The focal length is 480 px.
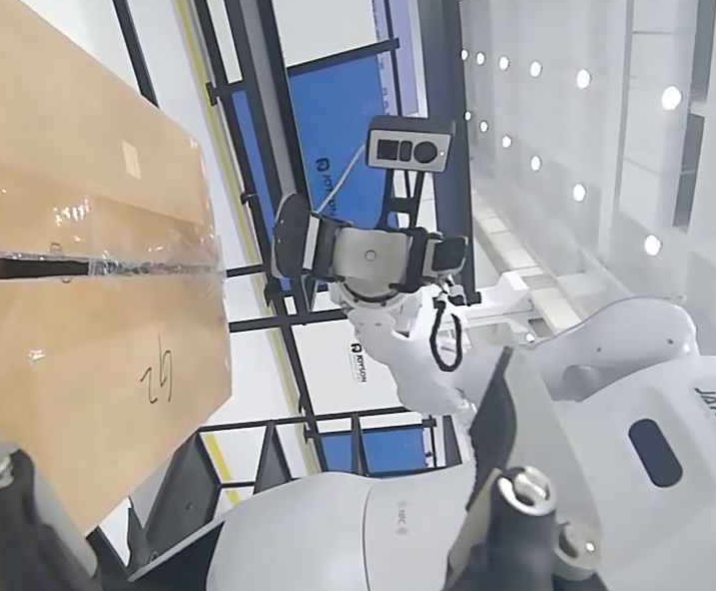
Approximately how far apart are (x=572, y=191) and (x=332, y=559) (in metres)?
5.832

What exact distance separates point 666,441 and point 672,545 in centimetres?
8.6

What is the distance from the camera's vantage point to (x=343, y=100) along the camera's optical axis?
2.979m

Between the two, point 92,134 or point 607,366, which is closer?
point 92,134

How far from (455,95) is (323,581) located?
0.776m

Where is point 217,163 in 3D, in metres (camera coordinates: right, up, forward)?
(-0.894, 0.851, 3.037)

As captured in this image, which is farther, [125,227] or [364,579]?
[364,579]

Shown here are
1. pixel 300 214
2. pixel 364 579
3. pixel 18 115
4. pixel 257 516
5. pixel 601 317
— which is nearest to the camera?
pixel 18 115

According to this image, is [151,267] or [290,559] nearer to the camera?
[151,267]

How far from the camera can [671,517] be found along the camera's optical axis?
0.369 m

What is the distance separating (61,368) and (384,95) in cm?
306.3

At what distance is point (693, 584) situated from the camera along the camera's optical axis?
0.341 meters

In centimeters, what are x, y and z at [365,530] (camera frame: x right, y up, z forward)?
(0.9, -24.2, 48.5)

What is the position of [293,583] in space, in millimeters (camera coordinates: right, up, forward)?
(-63, -297, 468)

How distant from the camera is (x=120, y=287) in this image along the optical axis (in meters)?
0.245

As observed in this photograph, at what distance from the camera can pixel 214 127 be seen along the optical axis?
3.021 meters

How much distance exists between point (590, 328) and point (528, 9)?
5983mm

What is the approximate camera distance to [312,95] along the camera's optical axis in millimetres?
2959

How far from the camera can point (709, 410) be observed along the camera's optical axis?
0.410m

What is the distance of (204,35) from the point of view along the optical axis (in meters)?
2.807

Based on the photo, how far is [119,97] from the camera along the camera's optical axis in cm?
28.2

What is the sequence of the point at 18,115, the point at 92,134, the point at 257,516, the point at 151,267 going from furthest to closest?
the point at 257,516 > the point at 151,267 > the point at 92,134 > the point at 18,115

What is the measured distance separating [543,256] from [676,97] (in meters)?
1.900
